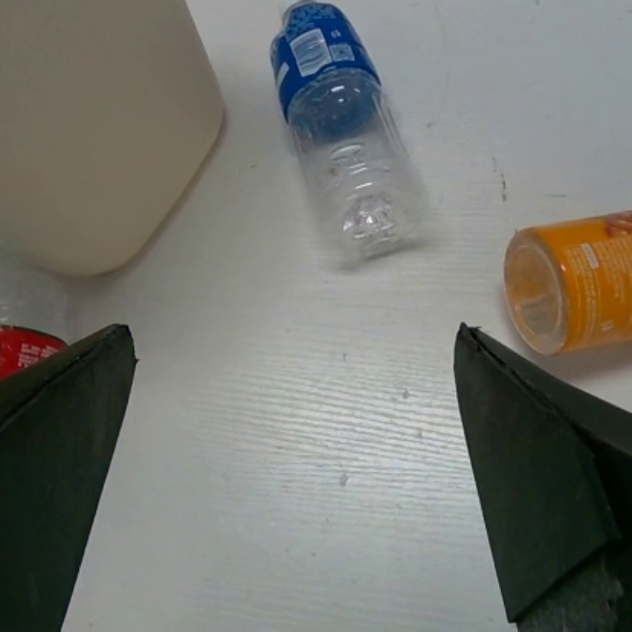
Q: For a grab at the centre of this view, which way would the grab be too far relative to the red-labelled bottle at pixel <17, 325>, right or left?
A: Right
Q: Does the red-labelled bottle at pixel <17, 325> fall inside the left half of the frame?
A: Yes
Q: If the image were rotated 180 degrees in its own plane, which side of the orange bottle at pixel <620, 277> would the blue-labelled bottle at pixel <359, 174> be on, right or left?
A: Right
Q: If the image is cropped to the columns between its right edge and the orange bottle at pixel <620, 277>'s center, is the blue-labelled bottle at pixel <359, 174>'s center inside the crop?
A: No
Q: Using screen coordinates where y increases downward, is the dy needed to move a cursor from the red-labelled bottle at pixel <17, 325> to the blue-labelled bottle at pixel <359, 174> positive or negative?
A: Negative
